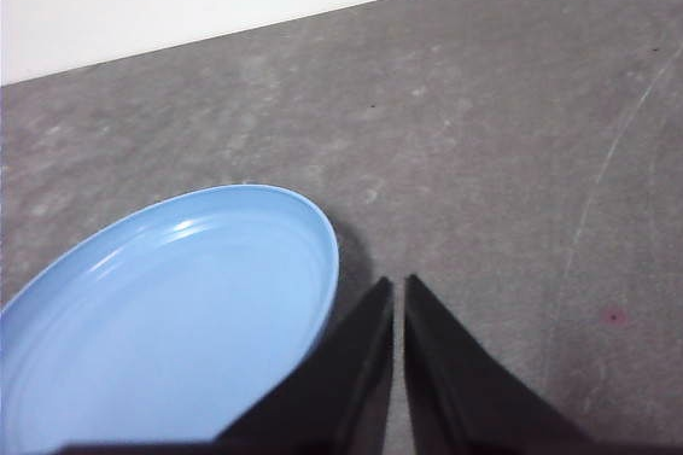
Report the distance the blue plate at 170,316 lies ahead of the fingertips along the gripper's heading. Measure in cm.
14.9 centimeters
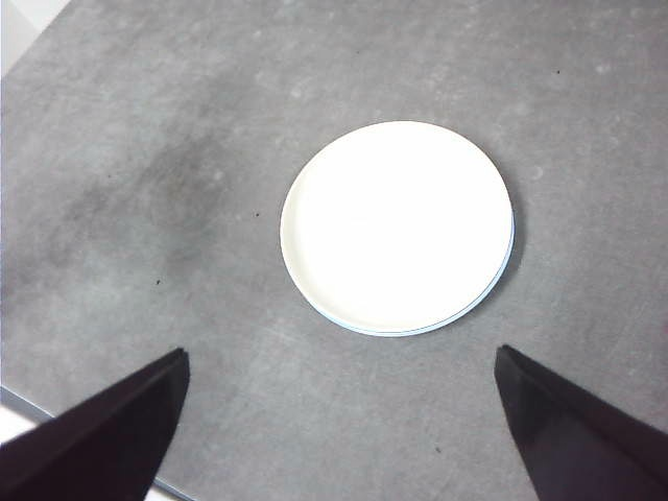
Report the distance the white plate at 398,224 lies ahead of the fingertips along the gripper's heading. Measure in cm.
31.9 centimeters
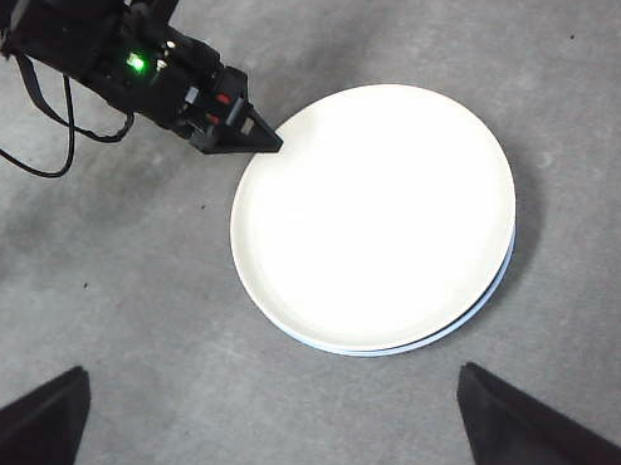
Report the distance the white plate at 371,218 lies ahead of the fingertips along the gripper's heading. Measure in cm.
30.8 centimeters
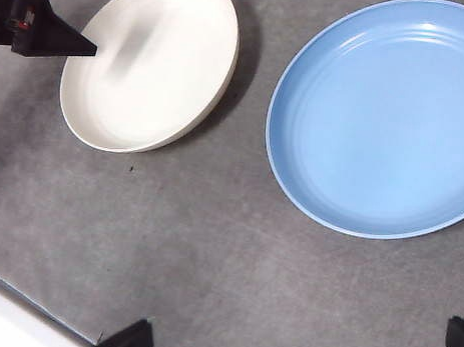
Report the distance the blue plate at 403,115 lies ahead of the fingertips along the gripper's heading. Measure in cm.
26.4 centimeters
